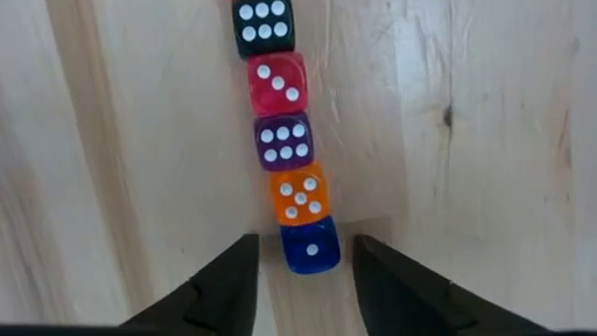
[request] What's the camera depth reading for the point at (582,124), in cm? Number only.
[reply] 11.0
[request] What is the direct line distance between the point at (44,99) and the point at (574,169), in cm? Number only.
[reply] 14.7
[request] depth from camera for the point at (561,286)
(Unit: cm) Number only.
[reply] 11.8
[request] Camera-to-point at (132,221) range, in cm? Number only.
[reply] 10.6
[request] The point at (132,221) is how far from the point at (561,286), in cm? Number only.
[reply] 12.9
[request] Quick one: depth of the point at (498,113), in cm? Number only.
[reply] 10.8
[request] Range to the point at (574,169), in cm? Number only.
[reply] 11.2
